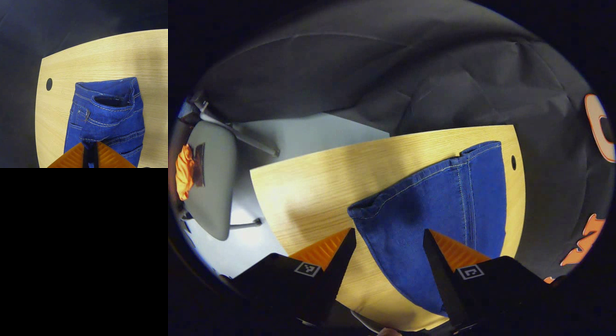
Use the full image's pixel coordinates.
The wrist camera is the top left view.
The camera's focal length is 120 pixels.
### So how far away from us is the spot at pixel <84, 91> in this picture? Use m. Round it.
0.30 m.

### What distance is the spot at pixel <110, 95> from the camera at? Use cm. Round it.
24 cm.

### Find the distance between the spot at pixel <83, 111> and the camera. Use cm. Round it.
29 cm.

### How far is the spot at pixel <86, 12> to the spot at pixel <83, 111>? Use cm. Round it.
60 cm.

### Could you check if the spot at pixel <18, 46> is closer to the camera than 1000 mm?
Yes.

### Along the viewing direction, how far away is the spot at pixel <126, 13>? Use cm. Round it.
55 cm.

